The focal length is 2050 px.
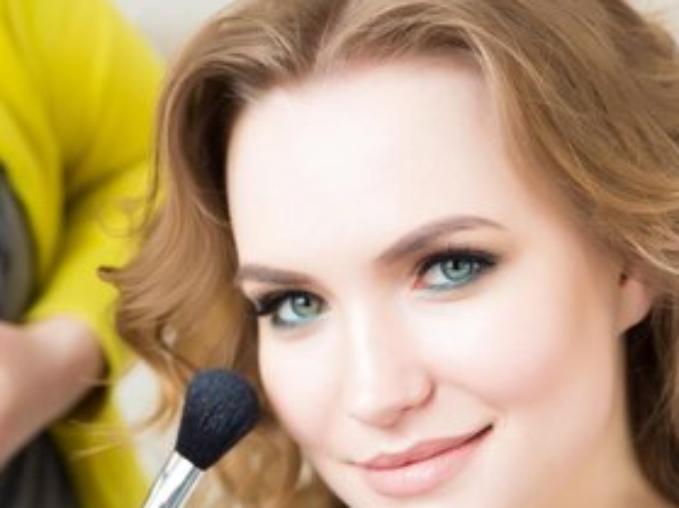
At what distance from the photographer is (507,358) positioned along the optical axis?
92cm

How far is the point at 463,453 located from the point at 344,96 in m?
0.18

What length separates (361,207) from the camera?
93 centimetres

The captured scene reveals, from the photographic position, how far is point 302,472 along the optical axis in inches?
48.9

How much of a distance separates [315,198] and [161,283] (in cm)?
20

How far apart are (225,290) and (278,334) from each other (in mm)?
121

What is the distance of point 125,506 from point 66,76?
27 cm

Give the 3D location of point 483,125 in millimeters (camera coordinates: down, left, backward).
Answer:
(-59, -66, -950)

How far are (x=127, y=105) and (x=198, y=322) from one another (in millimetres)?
198

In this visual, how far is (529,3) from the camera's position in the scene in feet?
3.23

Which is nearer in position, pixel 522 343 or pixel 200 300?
pixel 522 343

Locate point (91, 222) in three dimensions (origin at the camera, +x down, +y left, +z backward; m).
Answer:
(-0.02, 0.16, -1.28)

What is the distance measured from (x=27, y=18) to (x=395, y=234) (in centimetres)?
39

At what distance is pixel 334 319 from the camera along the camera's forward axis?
96 centimetres

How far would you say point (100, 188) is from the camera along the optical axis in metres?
1.29

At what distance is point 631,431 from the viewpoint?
42.1 inches

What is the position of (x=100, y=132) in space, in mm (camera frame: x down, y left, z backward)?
(-75, 147, -1266)

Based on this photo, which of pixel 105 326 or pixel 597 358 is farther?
pixel 105 326

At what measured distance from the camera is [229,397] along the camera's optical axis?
941 millimetres

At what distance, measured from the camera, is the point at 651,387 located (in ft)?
3.53
